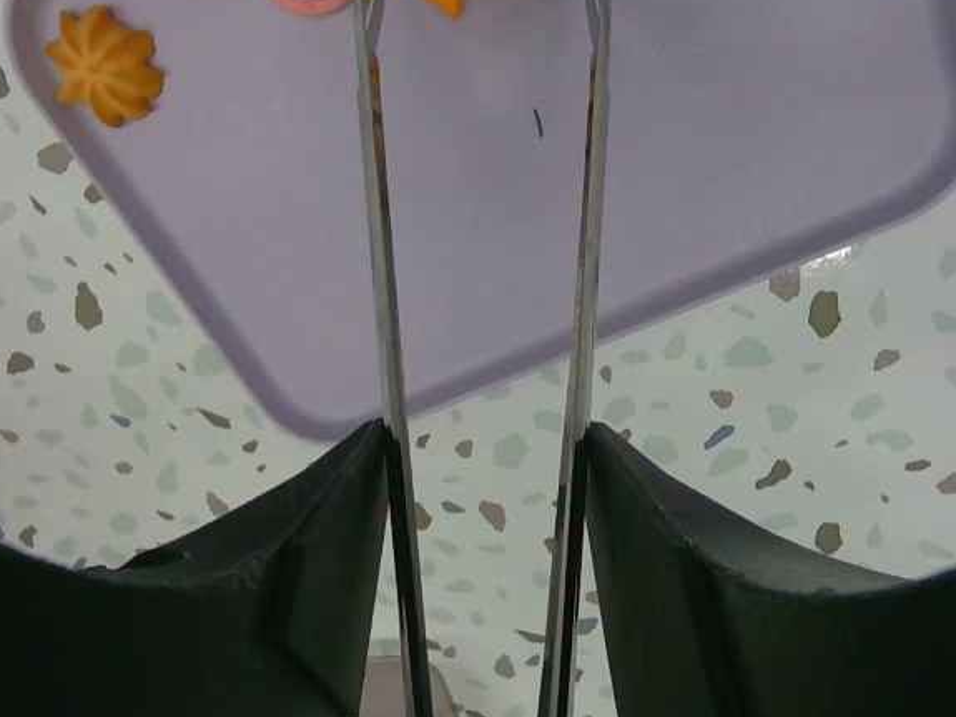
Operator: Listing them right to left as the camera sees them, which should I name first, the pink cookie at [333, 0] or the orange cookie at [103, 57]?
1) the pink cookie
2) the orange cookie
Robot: 1)
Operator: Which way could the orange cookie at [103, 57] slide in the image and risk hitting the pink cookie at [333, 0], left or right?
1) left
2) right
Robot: 2)
